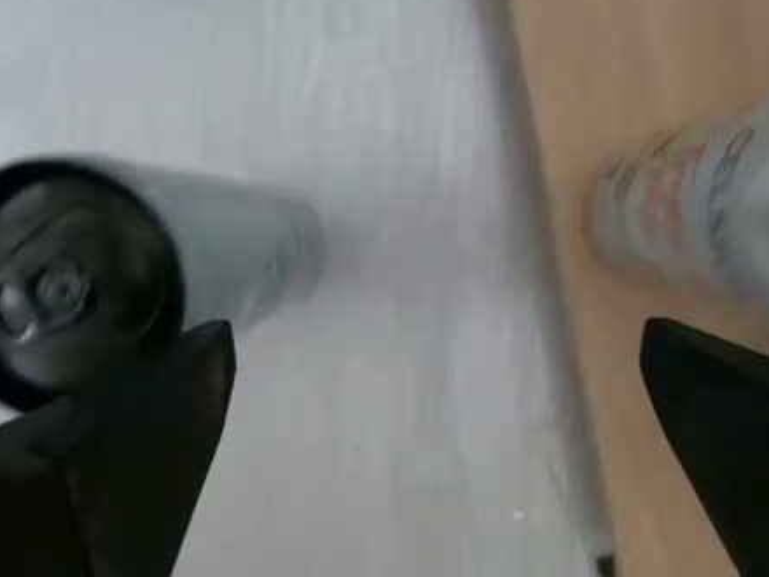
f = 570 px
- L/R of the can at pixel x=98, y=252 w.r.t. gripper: left
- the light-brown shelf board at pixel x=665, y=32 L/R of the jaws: right
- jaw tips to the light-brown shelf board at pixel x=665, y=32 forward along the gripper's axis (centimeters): 12.8
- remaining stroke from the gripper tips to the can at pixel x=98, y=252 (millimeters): 13
